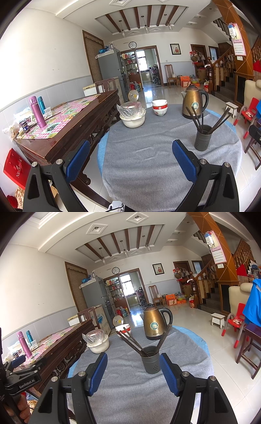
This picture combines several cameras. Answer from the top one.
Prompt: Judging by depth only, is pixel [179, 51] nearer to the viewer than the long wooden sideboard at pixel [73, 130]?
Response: No.

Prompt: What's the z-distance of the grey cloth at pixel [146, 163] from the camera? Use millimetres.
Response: 391 mm.

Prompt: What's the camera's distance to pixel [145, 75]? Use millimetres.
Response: 4832 mm.

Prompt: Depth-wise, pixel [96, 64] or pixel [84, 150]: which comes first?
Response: Pixel [84, 150].

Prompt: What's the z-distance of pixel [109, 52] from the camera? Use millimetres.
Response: 2649 mm.

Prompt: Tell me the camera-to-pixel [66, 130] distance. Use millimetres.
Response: 388 mm.

